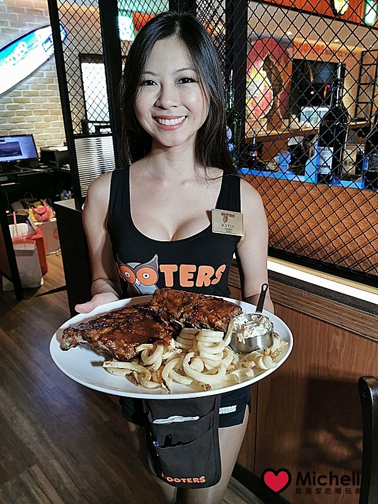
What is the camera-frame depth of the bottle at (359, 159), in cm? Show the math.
Edge pixels: (360, 144), (357, 177)
Real span across the view ≈ 23.7 cm
Span in the image = √((360 - 357)² + (177 - 144)²) = 33 px
Focal length ≈ 390 px
Distance from the camera = focal length × real span / span in the image = 390 × 23.7 / 33 = 280.1 cm
